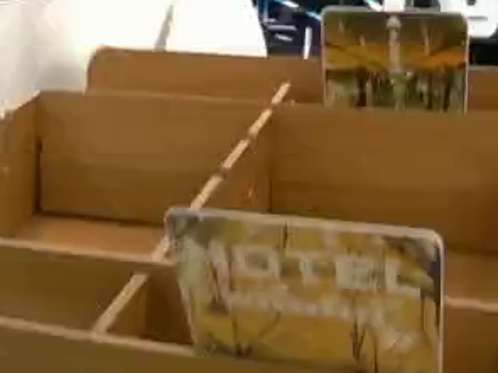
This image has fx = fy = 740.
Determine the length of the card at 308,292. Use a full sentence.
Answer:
Measured along its longest side, the card at 308,292 is about 0.05 m.
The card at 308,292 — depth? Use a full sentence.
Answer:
The card at 308,292 lies at roughly 0.14 m from the camera.
